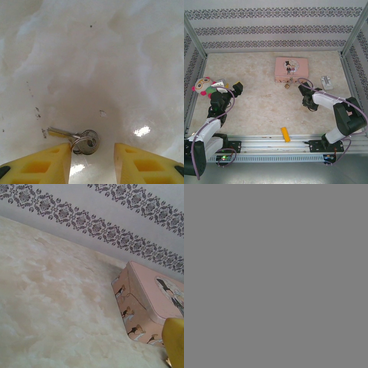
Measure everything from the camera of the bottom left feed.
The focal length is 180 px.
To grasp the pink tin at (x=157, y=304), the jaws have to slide right.
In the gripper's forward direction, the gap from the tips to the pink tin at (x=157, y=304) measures 216mm.
